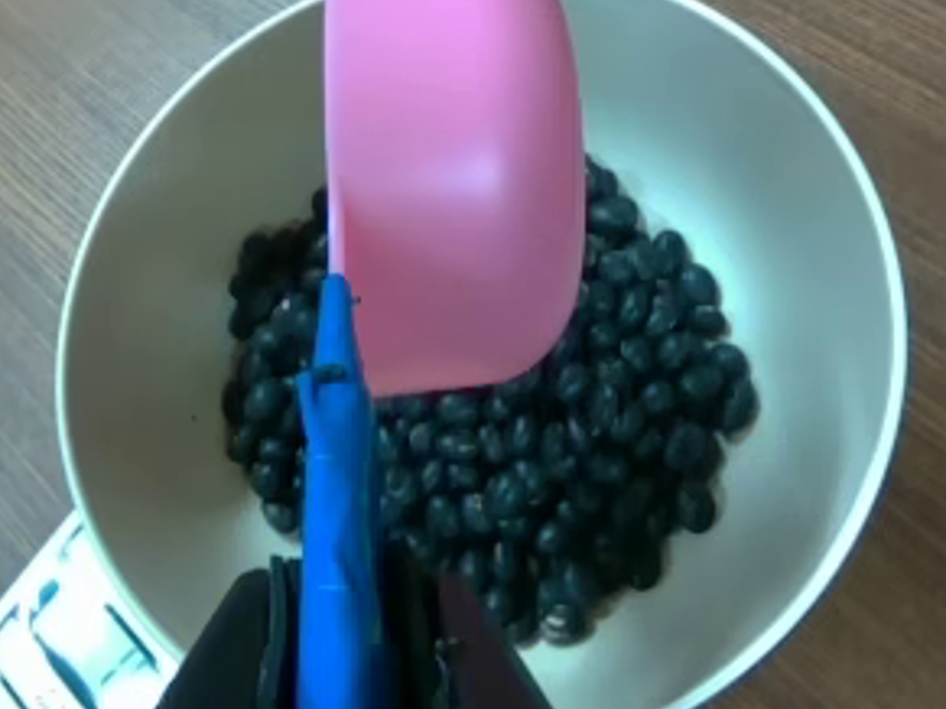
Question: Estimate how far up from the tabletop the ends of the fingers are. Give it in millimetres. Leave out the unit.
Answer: 198

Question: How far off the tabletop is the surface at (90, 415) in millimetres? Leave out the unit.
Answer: 96

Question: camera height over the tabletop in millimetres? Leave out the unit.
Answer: 294

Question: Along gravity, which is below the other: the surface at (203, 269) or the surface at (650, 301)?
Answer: surface at (650, 301)

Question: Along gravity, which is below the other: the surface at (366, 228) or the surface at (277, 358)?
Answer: surface at (277, 358)

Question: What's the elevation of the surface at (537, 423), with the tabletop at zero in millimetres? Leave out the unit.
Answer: 52

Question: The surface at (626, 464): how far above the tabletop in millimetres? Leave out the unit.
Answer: 50

